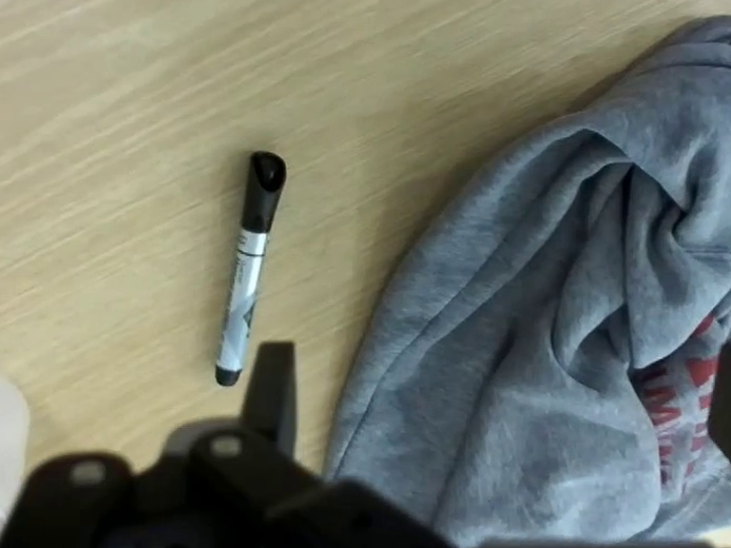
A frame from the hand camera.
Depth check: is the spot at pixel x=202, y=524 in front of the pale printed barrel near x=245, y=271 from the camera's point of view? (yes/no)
Yes.
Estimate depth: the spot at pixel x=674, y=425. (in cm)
47.5 centimeters.
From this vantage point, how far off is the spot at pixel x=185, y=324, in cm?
43.8 centimeters.
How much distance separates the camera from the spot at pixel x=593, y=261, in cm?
41.3 centimeters.
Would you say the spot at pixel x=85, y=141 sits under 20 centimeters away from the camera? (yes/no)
No.
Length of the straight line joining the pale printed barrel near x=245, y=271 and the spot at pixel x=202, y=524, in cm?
30.8 centimeters.
